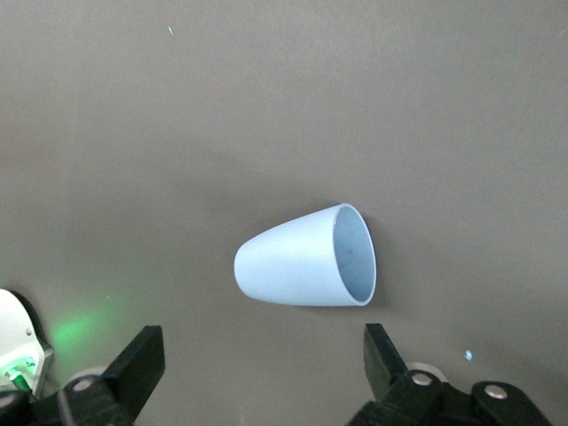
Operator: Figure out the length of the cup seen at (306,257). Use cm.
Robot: 11.7 centimeters
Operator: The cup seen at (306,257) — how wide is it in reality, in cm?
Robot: 6.9 centimeters
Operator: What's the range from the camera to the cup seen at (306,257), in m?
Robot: 0.240 meters
